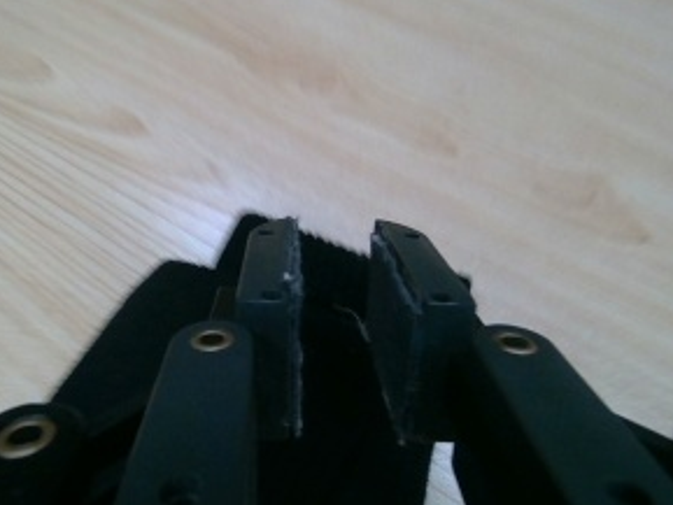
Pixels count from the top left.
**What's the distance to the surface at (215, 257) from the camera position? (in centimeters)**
15.3 cm.

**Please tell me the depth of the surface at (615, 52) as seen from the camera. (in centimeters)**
22.0 cm.

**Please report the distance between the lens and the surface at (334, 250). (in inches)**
6.2 in.

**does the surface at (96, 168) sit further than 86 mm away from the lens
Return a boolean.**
True

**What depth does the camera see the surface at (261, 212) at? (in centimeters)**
16.3 cm.

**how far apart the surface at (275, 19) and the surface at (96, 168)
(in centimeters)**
10.1 cm.

